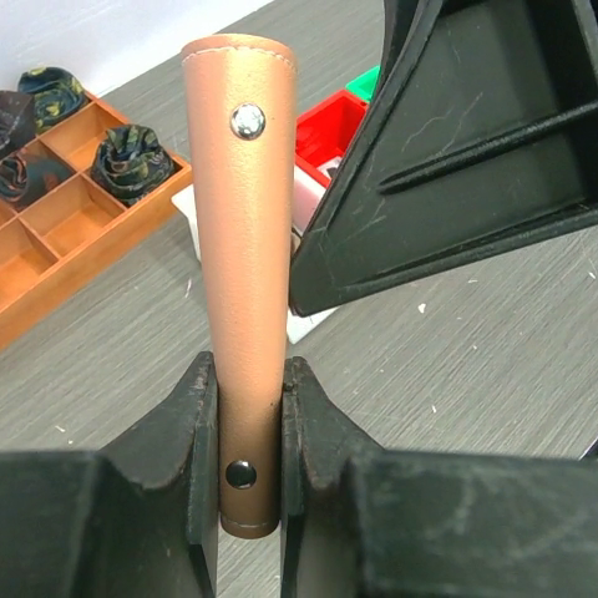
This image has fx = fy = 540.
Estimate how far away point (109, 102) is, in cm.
72.4
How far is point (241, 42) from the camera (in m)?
0.097
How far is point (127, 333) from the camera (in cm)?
54.3
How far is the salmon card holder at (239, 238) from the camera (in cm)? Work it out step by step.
Physical size ≈ 10.1 cm
Opposite edges: (236, 36), (277, 520)
Size in the image = √((277 − 236)² + (520 − 36)²) = 486 px
Depth = focal length × physical size ÷ size in the image = 540 × 10.1 ÷ 486 = 11.2 cm
